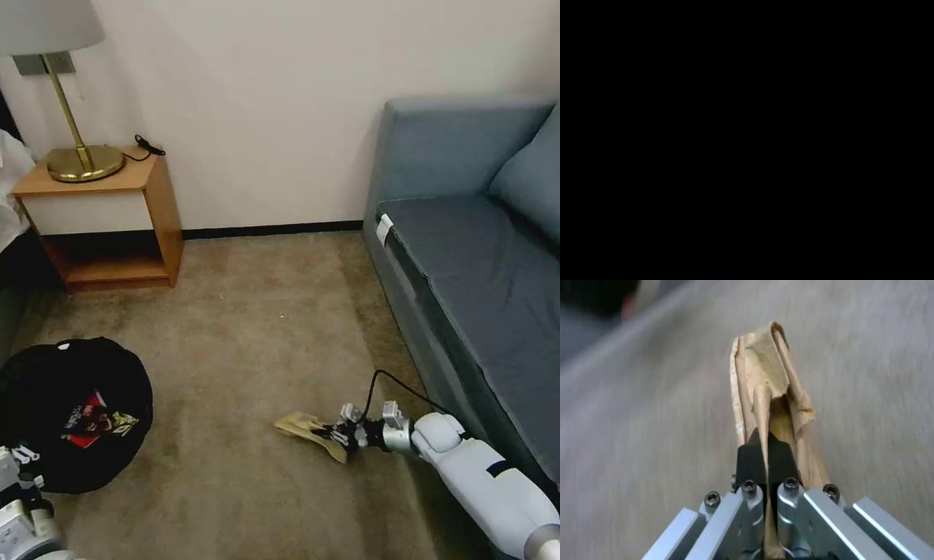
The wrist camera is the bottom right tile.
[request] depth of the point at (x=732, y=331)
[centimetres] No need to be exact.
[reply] 50cm
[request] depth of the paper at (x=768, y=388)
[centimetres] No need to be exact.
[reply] 13cm
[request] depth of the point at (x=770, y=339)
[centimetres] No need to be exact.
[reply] 14cm
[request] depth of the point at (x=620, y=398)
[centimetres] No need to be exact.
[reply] 49cm
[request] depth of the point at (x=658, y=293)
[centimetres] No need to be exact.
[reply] 80cm
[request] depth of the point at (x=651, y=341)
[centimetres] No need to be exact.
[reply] 65cm
